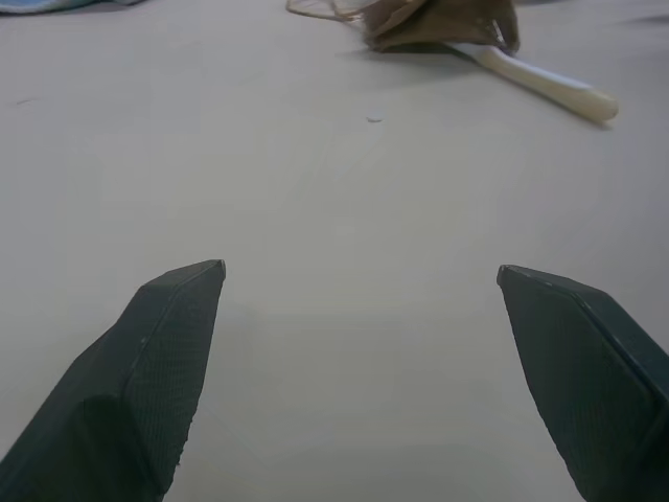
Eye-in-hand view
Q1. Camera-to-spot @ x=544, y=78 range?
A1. The spot @ x=544, y=78 sits about 0.280 meters away.

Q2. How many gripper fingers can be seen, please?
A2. Two gripper fingers

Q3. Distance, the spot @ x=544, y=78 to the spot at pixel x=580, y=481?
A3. It comes to 0.285 meters.

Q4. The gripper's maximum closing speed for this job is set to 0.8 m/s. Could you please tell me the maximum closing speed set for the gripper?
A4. The maximum closing speed is set to 0.8 m/s.

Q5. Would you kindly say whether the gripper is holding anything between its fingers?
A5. No, there is nothing between the gripper's fingers.

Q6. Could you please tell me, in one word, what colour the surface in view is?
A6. White

